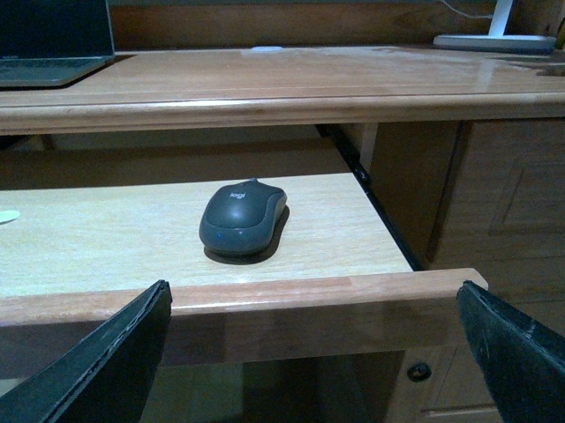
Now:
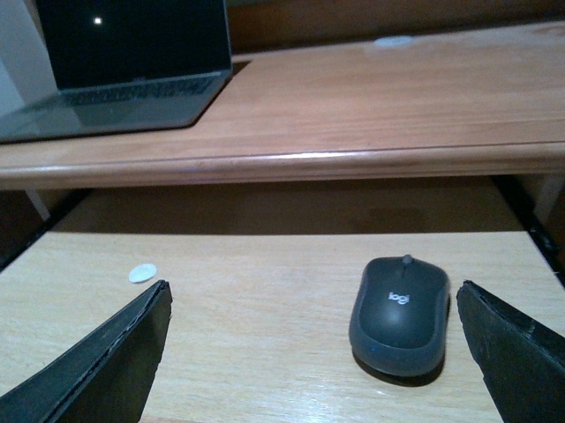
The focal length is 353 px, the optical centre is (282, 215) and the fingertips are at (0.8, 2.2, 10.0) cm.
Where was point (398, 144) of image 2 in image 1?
[248, 96]
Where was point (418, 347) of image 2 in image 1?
[252, 226]
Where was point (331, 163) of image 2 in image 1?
[192, 110]
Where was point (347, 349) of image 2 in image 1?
[199, 248]
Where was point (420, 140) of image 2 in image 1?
[266, 94]
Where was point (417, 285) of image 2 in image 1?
[253, 188]
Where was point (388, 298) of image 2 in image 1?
[229, 196]
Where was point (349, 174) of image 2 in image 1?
[209, 121]
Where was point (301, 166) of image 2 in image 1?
[166, 112]
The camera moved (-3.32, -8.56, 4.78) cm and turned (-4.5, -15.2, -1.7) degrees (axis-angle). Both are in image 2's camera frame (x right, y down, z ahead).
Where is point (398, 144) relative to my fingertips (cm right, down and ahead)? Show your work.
Same point in image 1: (248, 96)
Lens distortion: small
Corrected for the turn = (248, 96) rotated by (4.5, 15.2, 1.7) degrees = (347, 63)
Disparity in y = 63 − 144 = -81 px
Pixels from centre = 63 − 215 = -152 px
Depth = (focal length × move down − pixels from centre × move ahead) / disparity = (353 × (-8.56) − (-152) × 4.78) / (-81) = (-3021.68 − (-726.56)) / (-81) = -2295.12 / (-81) = 28.3 cm
Right of the camera = (x − centre x) × depth / focal length = (398 − 282) × 28.3 / 353 = 9.3 cm
Down from the camera = (y − centre y) × depth / focal length = (144 − 215) × 28.3 / 353 = -5.7 cm
Offset = (right, down, depth) − fingertips = (9.3, -5.7, 28.3) − (0.8, 2.2, 10.0) = (8.5, -7.9, 18.3) cm
Between the fingers? no
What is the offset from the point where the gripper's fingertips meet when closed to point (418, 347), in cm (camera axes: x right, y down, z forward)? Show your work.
Same point in image 1: (252, 226)
Lens distortion: small
Corrected for the turn = (252, 226) rotated by (4.5, 15.2, 1.7) degrees = (347, 199)
Disparity in y = 199 − 347 = -148 px
Pixels from centre = 199 − 215 = -16 px
Depth = (focal length × move down − pixels from centre × move ahead) / disparity = (353 × (-8.56) − (-16) × 4.78) / (-148) = (-3021.68 − (-76.48)) / (-148) = -2945.2 / (-148) = 19.9 cm
Right of the camera = (x − centre x) × depth / focal length = (418 − 282) × 19.9 / 353 = 7.7 cm
Down from the camera = (y − centre y) × depth / focal length = (347 − 215) × 19.9 / 353 = 7.4 cm
Offset = (right, down, depth) − fingertips = (7.7, 7.4, 19.9) − (0.8, 2.2, 10.0) = (6.9, 5.2, 9.9) cm
Between the fingers? no
